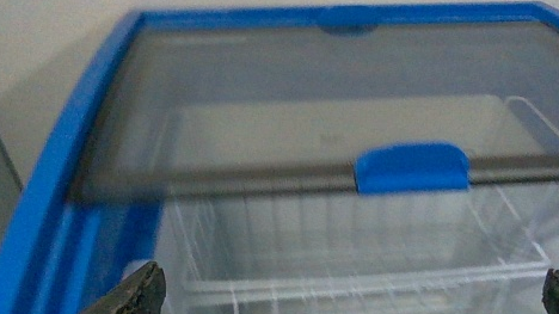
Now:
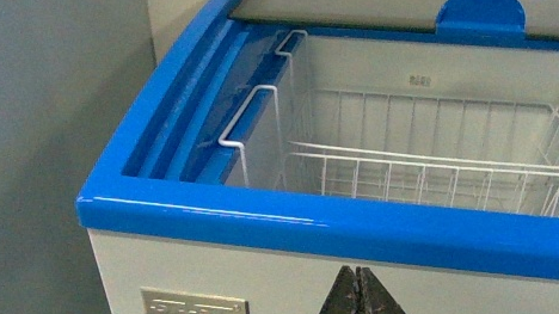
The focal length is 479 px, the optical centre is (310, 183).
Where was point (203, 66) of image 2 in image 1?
out of view
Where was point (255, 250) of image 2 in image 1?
out of view
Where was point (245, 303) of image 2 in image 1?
out of view
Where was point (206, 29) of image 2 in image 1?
[29, 251]
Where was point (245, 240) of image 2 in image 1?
out of view
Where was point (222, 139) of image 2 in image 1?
out of view
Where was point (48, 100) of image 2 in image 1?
out of view
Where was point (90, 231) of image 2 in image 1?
out of view
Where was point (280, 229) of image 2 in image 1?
out of view
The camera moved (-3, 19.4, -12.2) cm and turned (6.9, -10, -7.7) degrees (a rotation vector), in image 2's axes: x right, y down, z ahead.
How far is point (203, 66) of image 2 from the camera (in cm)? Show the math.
Same point in image 1: out of view, so can't triangulate
Estimated depth: about 40.0 cm
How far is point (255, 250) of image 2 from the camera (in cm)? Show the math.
Same point in image 1: out of view, so can't triangulate
Estimated depth: about 27.5 cm
